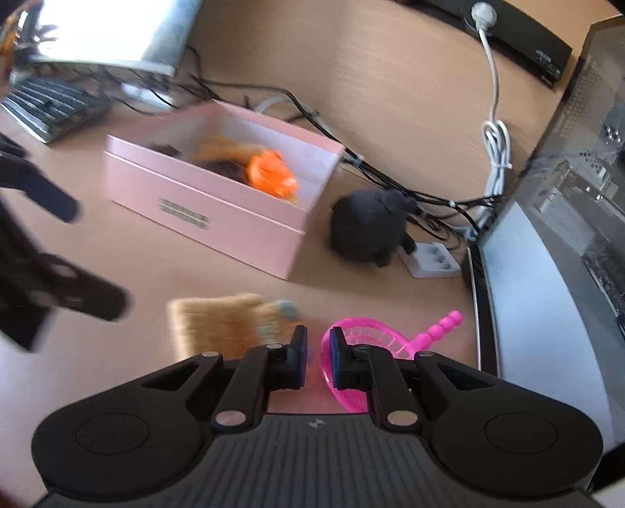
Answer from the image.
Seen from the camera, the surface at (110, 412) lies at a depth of 4.8 centimetres.
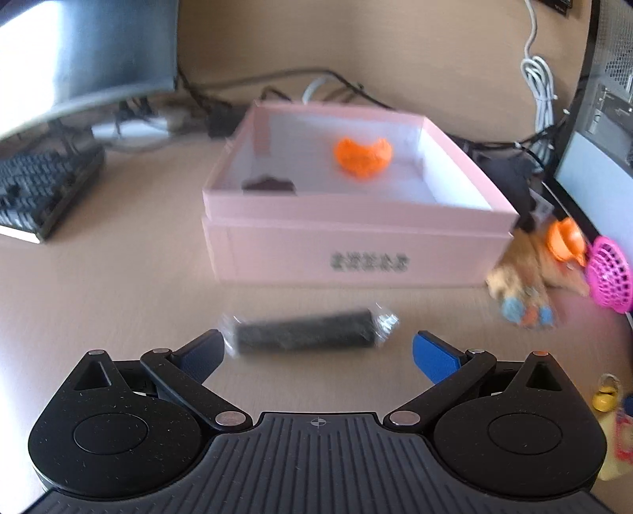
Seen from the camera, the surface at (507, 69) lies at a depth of 29.6 centimetres.
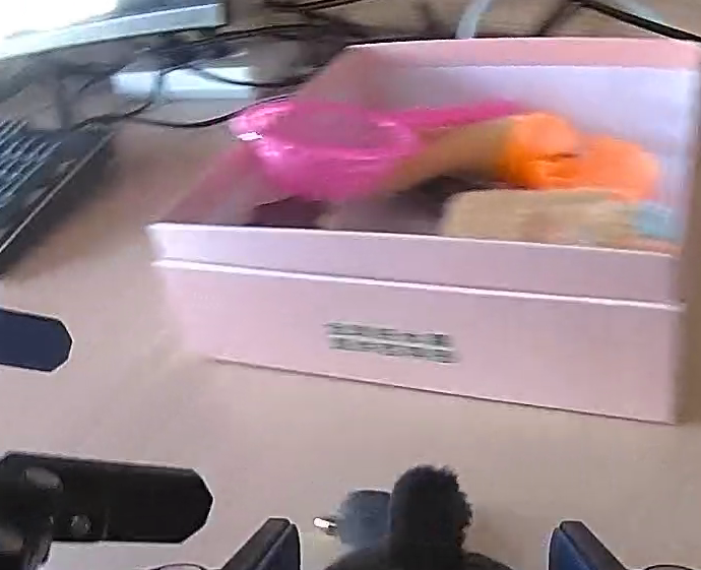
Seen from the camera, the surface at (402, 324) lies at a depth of 26.3 centimetres.
